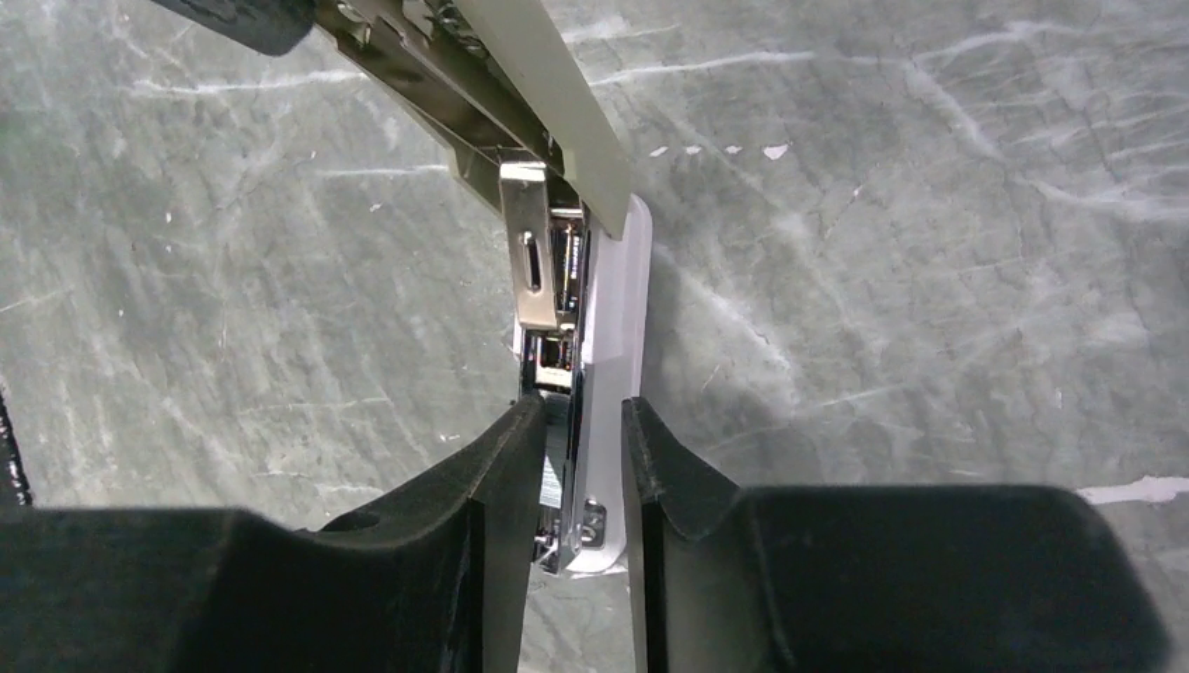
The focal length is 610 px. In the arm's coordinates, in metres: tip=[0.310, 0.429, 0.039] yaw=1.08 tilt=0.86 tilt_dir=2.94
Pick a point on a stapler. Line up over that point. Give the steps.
Stapler: at (473, 63)
Where the gripper would land: (582, 409)
Offset right in the picture ≈ 0.000 m
Offset up in the picture ≈ 0.065 m
Picture right, in the arm's axes = (cos(yaw), sin(yaw)) = (cos(1.08), sin(1.08)) = (0.471, 0.882)
Picture up, in the arm's axes = (-sin(yaw), cos(yaw)) = (-0.882, 0.471)
Move = offset right × picture right + offset up × picture up = 0.000 × (0.471, 0.882) + 0.065 × (-0.882, 0.471) = (-0.057, 0.031) m
Target = tip + move = (0.310, 0.429) + (-0.057, 0.031) = (0.253, 0.460) m
Length of the move = √((-0.057)² + 0.031²) = 0.065 m
Lined up to begin with (within 0.02 m)? 0.065 ≥ 0.02, so no
